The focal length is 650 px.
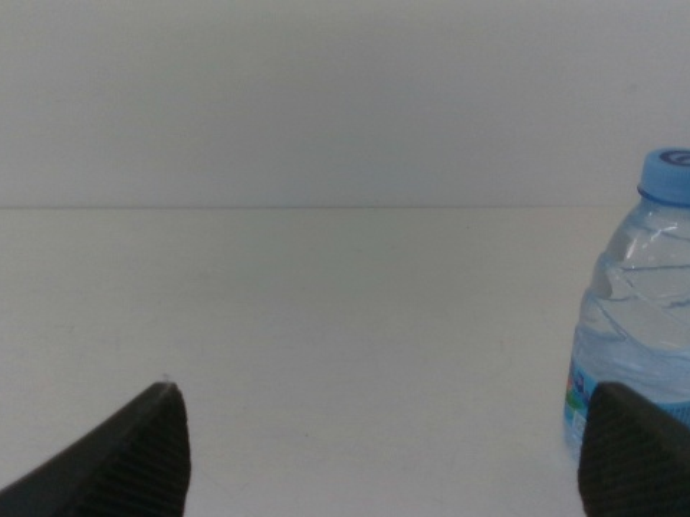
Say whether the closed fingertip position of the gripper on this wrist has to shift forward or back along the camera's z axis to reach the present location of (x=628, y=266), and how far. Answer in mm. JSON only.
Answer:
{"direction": "forward", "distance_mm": 151}

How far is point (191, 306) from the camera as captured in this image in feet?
1.545

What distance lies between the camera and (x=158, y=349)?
0.426 meters

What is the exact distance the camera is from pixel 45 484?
0.267 feet

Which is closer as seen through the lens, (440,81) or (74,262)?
(74,262)

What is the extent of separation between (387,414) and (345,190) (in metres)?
0.310

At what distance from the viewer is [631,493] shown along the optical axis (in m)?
0.099

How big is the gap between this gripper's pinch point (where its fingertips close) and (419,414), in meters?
0.261

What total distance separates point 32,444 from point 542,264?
0.382m

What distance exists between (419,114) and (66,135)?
1.114ft

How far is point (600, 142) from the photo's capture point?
59.7cm

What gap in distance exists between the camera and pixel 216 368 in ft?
1.342

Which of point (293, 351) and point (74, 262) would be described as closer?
point (293, 351)

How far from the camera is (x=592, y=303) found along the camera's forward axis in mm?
288

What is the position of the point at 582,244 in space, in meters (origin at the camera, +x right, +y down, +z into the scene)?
(0.203, -0.012, 0.555)

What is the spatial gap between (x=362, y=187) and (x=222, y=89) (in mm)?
160

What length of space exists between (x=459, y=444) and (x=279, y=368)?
12.2 cm

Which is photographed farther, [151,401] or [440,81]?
[440,81]

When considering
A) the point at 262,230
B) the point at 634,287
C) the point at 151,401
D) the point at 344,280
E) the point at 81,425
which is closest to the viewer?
the point at 151,401

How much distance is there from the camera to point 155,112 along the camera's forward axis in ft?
2.020

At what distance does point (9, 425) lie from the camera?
1.197 feet

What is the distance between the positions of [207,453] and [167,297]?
6.55 inches

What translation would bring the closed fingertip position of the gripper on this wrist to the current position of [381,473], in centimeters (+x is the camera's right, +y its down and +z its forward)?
(1.1, 7.8, 21.4)

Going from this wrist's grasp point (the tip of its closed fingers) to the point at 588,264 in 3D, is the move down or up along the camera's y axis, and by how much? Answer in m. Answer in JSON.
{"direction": "up", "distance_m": 0.026}

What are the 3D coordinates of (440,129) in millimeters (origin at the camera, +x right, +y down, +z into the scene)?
(89, -119, 602)

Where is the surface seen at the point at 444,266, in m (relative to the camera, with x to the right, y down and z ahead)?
(0.080, 0.006, 0.523)

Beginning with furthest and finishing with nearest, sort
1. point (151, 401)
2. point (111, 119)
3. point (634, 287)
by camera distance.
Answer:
point (111, 119) > point (634, 287) > point (151, 401)
